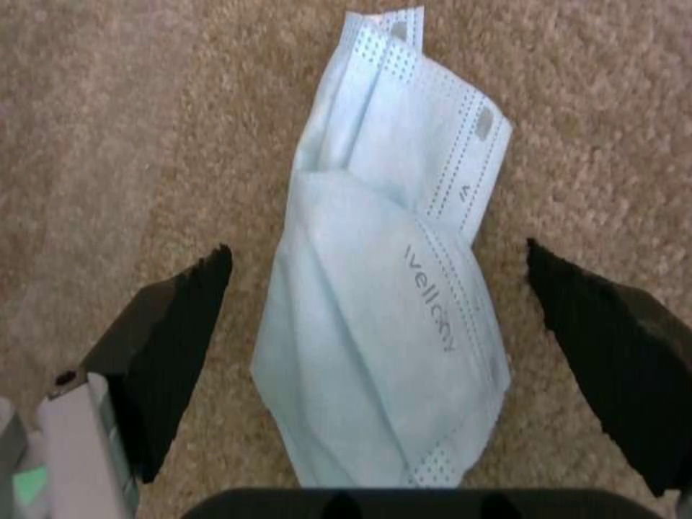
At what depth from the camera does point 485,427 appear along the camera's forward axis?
0.320ft

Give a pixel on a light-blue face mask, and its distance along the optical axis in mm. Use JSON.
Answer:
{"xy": [382, 318], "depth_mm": 90}

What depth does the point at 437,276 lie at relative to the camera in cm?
9.4

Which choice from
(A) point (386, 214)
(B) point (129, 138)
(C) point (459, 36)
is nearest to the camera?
(A) point (386, 214)

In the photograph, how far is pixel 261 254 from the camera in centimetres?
13.0

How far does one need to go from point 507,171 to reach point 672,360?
0.060 metres

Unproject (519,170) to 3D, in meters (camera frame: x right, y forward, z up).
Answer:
(0.056, 0.114, 0.022)

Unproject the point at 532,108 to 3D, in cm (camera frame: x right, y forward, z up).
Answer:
(6.0, 11.4, 3.7)

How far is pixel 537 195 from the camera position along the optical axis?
112 mm

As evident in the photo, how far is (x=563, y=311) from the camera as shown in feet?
0.322

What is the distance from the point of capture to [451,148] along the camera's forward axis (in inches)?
4.08

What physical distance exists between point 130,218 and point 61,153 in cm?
4.5

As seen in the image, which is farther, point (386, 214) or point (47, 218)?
point (47, 218)

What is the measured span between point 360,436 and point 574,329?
0.204 feet

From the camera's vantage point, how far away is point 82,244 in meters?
0.148

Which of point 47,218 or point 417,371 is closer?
point 417,371

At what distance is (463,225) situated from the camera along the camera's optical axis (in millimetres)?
104

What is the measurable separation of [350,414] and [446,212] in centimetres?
5.1
